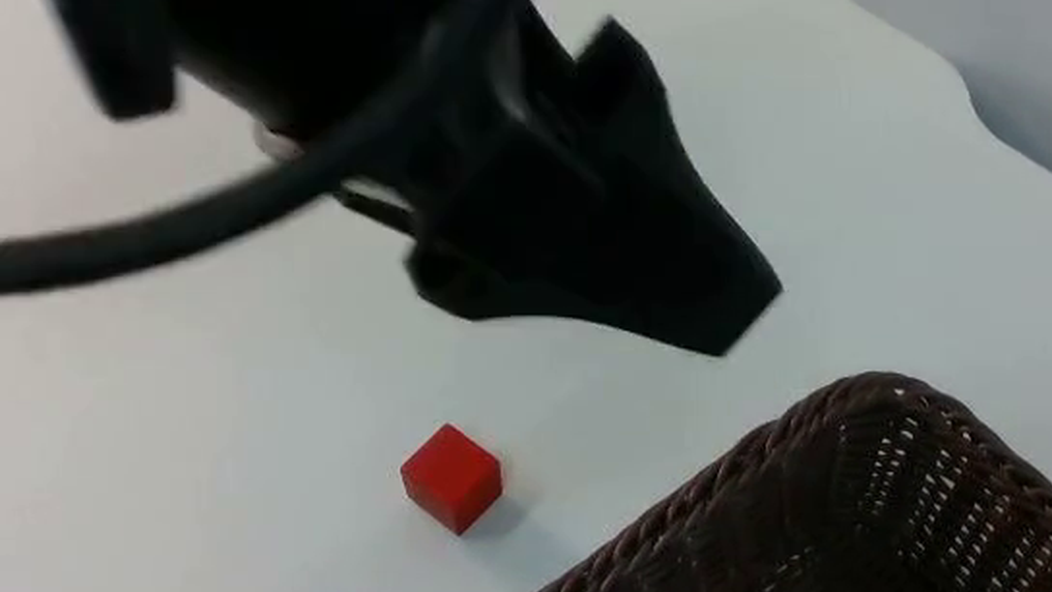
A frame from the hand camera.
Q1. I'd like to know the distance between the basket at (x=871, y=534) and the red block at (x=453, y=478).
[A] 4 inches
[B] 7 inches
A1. [B]

